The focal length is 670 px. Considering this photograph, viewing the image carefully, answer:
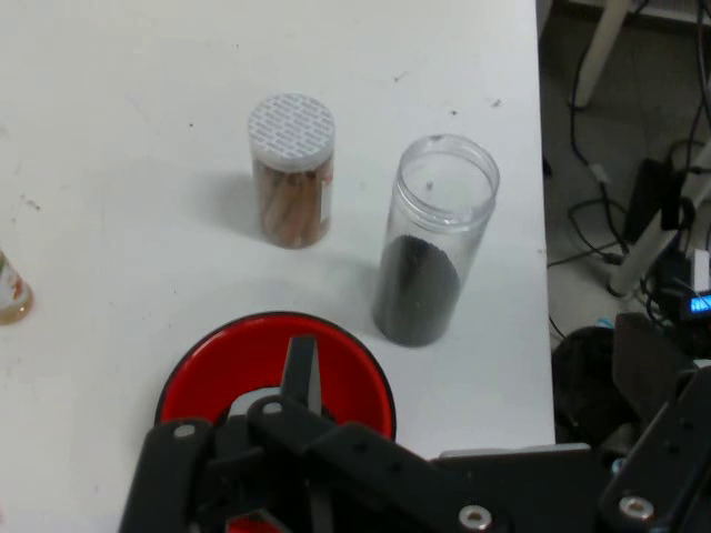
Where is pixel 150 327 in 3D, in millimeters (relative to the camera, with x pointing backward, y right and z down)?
(-526, -161, 48)

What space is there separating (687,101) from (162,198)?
130.9 centimetres

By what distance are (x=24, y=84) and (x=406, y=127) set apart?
366mm

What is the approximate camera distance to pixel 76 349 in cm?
51.2

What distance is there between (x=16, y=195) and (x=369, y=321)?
1.056 feet

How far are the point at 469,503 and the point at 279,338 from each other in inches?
15.34

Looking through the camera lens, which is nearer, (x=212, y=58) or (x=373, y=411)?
(x=373, y=411)

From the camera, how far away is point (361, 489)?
10.5 centimetres

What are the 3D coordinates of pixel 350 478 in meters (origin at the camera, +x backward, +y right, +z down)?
(-0.107, -0.001, 0.034)

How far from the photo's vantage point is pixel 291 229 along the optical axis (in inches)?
21.64

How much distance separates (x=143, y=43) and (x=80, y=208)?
20.8 centimetres

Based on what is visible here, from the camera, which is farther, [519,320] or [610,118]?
[610,118]

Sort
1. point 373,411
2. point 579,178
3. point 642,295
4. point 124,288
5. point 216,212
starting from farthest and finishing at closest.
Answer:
point 579,178
point 642,295
point 216,212
point 124,288
point 373,411

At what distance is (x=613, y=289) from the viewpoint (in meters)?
1.222

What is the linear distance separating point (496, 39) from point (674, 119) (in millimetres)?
909

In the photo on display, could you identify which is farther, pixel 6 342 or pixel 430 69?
pixel 430 69

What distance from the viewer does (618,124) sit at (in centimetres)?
144.9

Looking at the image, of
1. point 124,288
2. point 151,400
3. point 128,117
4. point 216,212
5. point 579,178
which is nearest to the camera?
point 151,400

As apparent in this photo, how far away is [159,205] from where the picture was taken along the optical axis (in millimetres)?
587

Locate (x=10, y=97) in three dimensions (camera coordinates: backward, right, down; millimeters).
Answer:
(-637, -325, -159)

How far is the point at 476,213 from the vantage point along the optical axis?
1.283 ft

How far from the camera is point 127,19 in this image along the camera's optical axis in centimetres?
70.4

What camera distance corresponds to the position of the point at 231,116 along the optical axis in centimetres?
64.8
